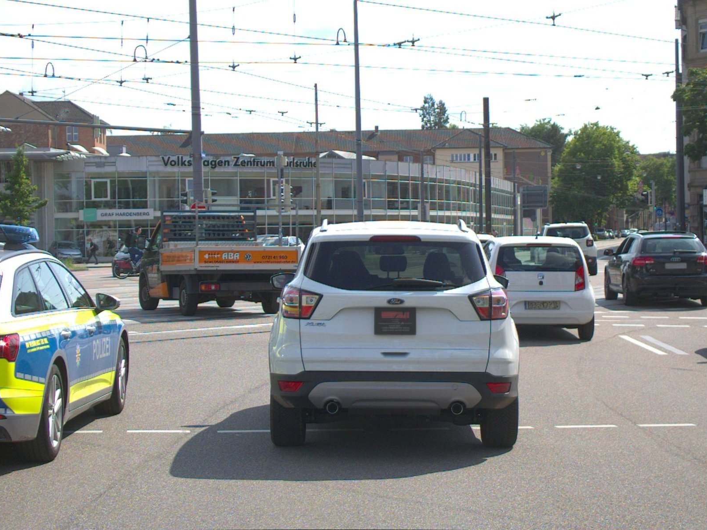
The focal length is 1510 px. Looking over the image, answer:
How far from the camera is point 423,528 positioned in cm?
816

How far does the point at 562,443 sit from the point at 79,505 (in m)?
4.32

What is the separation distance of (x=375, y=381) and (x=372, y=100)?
68.6 metres

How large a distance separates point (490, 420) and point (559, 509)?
7.65 ft

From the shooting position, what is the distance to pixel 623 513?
8575 mm

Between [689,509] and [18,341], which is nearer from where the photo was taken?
[689,509]

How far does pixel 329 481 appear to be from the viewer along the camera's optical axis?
32.2 feet

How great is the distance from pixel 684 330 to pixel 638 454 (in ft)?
43.1

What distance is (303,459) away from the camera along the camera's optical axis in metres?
10.6

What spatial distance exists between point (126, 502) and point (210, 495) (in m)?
0.55

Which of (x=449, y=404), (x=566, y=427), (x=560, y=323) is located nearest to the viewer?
(x=449, y=404)

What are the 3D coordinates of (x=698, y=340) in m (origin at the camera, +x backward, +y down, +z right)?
(-21.86, 1.08, 4.96)

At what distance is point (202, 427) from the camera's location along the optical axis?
12.4 meters

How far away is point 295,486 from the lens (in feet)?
31.1

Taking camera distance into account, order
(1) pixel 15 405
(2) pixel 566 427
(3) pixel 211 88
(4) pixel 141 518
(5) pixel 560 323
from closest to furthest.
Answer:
(4) pixel 141 518
(1) pixel 15 405
(2) pixel 566 427
(5) pixel 560 323
(3) pixel 211 88

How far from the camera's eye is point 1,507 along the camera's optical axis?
875 centimetres

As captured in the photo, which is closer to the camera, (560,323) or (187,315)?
(560,323)

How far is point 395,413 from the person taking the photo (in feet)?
33.3

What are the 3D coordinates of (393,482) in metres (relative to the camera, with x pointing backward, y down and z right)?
(-9.79, 1.40, 0.26)

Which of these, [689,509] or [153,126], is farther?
[153,126]

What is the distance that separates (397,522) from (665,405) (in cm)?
664

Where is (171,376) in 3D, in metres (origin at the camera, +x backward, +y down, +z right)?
(-16.61, 1.22, -2.00)

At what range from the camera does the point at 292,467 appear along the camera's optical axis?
1031 centimetres
